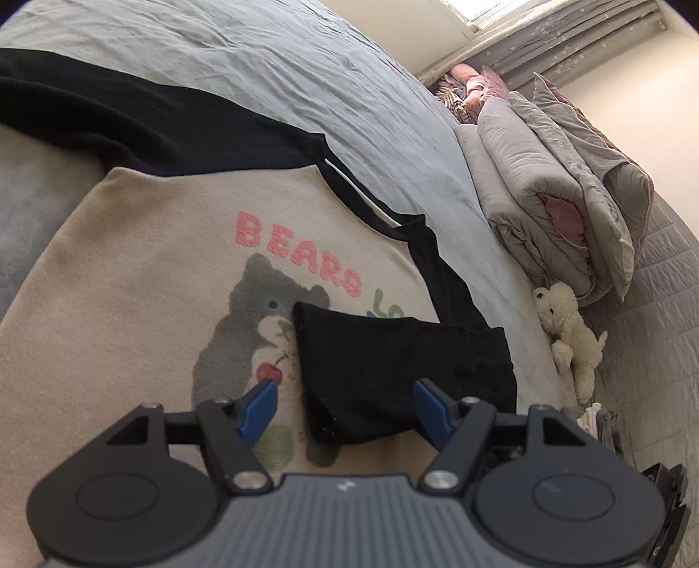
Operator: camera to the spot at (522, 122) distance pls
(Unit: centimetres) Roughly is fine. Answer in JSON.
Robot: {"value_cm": 79}
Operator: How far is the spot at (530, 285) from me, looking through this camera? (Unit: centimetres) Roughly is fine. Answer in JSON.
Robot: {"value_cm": 73}
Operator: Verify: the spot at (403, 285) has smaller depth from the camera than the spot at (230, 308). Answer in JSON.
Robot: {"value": false}
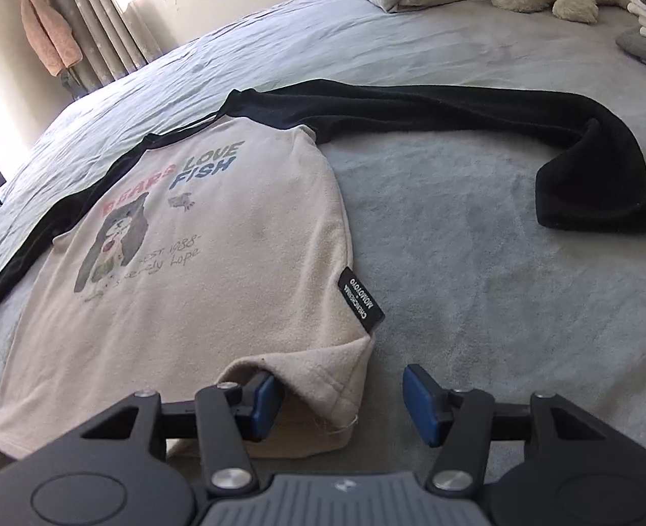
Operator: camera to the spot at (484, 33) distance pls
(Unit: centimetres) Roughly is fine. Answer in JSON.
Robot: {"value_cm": 42}
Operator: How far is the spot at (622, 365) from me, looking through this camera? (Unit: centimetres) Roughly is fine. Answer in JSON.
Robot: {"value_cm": 12}
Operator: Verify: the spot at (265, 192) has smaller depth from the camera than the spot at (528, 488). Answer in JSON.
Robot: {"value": false}
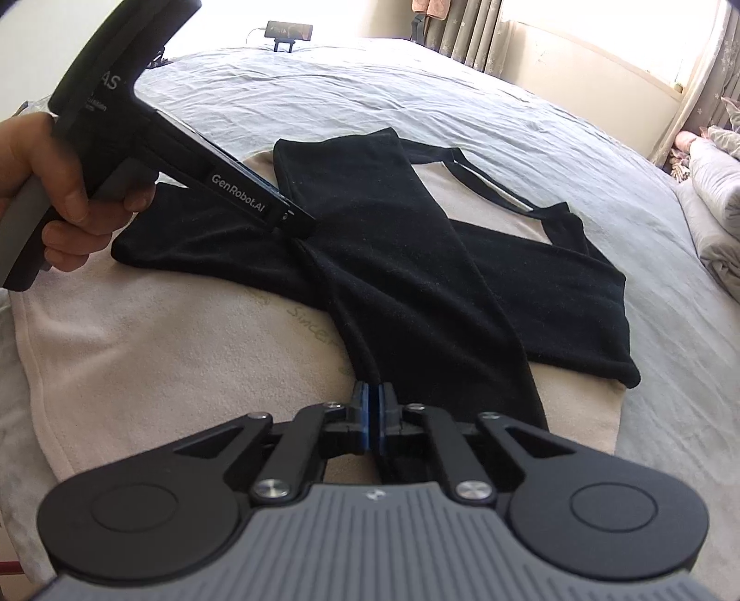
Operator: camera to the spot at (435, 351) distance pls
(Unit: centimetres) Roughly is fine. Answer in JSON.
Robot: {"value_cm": 18}
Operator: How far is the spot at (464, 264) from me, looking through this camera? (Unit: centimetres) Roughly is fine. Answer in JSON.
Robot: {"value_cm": 23}
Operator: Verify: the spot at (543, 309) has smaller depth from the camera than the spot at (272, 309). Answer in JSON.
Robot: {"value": false}
